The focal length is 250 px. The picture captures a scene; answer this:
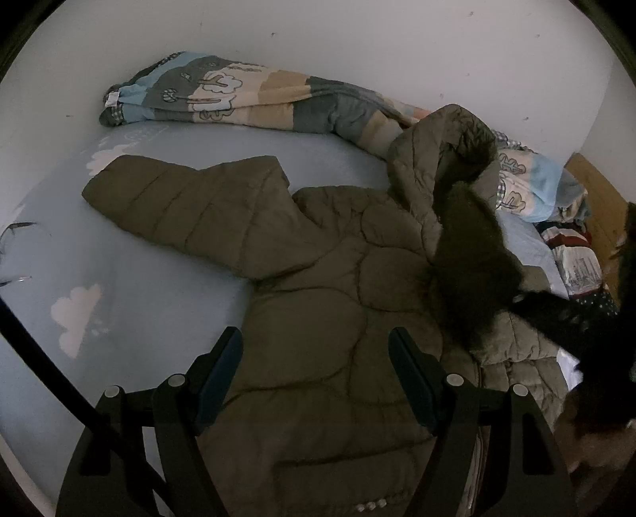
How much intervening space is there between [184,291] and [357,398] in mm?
209

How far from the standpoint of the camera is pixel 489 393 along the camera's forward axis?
0.064 meters

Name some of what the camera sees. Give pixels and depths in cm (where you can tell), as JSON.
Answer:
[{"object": "pale blue bedsheet", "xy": [131, 286], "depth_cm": 23.0}, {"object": "rolled patchwork quilt", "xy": [247, 95], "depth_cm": 47.5}, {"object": "olive quilted hooded jacket", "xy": [338, 302], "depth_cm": 23.6}, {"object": "wooden headboard", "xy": [600, 198]}, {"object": "white wall", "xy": [318, 35]}]

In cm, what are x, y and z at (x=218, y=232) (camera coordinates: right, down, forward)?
(-10.0, -3.6, 23.9)

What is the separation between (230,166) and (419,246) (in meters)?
0.291

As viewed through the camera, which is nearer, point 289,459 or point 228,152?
point 289,459

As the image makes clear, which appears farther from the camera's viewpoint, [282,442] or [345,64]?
[345,64]

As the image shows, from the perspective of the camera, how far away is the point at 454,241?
22.5 cm

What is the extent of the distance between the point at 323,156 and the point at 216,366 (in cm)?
50.9

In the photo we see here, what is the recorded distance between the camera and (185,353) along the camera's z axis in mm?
205

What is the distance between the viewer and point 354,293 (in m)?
0.249

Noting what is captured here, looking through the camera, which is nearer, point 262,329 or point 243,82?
point 262,329

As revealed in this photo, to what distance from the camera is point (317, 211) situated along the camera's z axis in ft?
1.079

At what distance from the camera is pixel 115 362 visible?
0.577ft

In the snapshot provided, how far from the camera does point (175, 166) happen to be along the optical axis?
33.5 cm

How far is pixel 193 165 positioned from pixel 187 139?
133 millimetres

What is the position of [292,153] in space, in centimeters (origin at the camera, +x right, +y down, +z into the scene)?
(-4.8, -24.1, 48.3)

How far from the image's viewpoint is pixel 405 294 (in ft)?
0.862
